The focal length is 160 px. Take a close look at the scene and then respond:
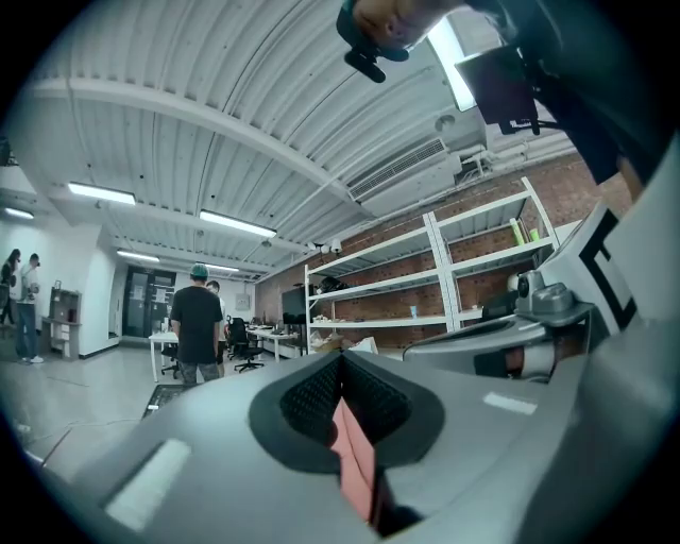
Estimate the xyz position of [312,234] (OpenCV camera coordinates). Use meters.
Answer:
(-0.597, -0.817, 3.503)

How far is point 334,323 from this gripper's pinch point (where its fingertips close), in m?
2.087

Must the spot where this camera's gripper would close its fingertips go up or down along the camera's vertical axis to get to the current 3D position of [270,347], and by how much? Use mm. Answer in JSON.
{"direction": "down", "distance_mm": 2318}

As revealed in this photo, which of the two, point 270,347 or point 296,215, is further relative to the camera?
point 270,347

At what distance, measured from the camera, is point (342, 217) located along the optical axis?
2.933 metres

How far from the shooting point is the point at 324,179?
179.7 cm

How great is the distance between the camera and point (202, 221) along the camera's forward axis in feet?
7.631

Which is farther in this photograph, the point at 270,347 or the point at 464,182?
the point at 270,347

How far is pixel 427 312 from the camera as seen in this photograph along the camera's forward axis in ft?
6.223

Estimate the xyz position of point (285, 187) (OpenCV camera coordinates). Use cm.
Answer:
(-77.4, -118.8, 208.1)

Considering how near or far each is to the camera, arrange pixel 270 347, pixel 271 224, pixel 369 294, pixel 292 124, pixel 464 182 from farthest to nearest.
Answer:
1. pixel 270 347
2. pixel 271 224
3. pixel 369 294
4. pixel 464 182
5. pixel 292 124

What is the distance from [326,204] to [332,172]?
0.661 meters

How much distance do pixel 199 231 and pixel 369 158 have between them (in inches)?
139.04

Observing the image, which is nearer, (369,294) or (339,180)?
(339,180)

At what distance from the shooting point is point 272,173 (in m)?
1.810

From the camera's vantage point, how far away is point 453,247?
1762 mm

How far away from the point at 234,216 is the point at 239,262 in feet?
7.748

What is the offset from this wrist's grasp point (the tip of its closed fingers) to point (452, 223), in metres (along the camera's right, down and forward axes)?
(1.029, -0.492, 1.177)

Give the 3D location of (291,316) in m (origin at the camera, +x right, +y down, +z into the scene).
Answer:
(-0.994, 0.933, 3.195)

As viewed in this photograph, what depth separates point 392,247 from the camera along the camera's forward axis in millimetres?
1828

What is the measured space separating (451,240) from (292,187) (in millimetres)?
2221

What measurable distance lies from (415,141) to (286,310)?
3627 millimetres

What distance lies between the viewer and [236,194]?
203.9 centimetres

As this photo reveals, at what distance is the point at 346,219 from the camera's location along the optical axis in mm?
2999

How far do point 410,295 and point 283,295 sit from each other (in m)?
2.652

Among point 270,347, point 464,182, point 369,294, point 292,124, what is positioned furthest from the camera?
point 270,347

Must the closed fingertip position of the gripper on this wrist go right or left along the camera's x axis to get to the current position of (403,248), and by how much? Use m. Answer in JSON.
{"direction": "right", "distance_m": 0.774}
